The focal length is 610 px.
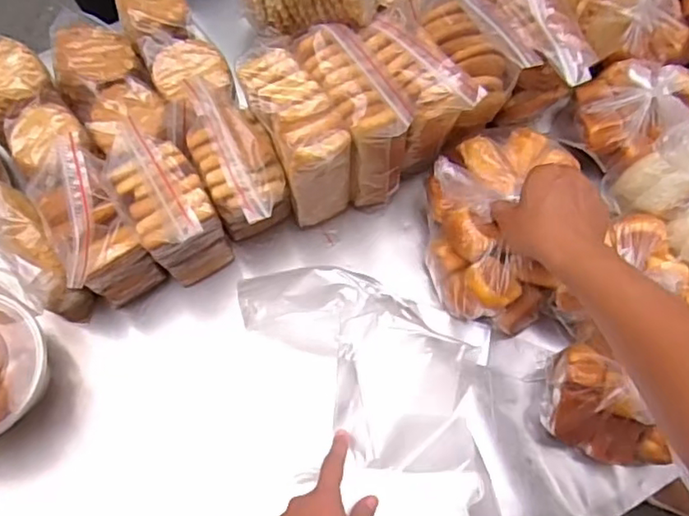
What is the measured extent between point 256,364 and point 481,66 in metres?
0.46

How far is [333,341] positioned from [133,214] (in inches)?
9.35

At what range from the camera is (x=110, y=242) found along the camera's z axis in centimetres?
57.8

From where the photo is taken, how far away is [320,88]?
1.893 feet

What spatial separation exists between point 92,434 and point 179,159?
0.36 metres

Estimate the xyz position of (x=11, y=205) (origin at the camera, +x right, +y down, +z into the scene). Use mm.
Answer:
(-323, -51, 595)

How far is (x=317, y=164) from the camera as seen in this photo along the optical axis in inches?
22.09

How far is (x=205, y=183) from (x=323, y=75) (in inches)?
6.17

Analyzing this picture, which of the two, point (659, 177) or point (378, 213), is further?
point (378, 213)

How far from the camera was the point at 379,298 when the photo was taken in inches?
26.13

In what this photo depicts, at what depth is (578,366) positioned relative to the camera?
1.960ft

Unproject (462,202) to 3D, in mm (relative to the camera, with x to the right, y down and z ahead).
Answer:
(124, -59, 646)

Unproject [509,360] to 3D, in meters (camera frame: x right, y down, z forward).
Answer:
(0.179, 0.111, 0.664)

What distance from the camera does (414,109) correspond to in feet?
1.94

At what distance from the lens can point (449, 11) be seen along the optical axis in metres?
0.62

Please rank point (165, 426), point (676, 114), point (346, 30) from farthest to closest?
point (165, 426)
point (676, 114)
point (346, 30)

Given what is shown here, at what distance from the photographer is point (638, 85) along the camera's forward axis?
685 millimetres

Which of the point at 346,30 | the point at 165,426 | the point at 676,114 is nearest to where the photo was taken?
the point at 346,30

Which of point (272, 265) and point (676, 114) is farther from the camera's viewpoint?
point (272, 265)

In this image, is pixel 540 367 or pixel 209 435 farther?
pixel 209 435

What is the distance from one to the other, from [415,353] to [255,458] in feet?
0.92

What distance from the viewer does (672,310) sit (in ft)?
1.44

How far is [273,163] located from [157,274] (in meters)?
0.17
